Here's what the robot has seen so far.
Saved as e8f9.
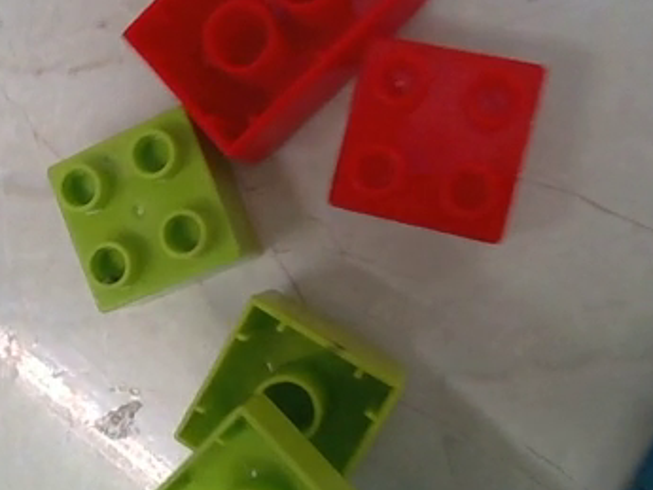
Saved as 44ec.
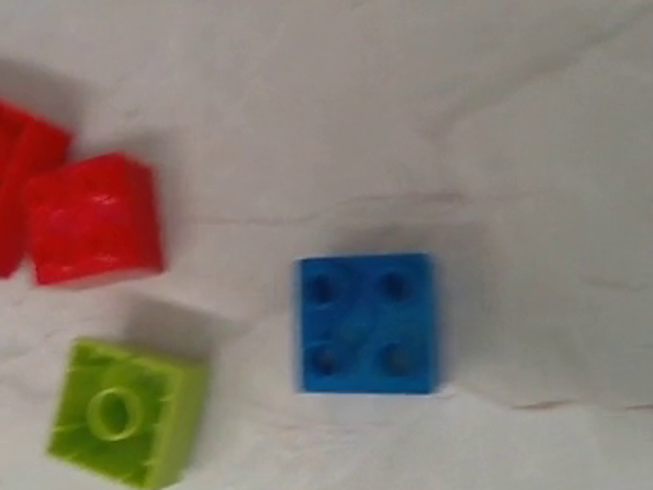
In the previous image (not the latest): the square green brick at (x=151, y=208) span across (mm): 34
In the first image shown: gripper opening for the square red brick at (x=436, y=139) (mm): 30
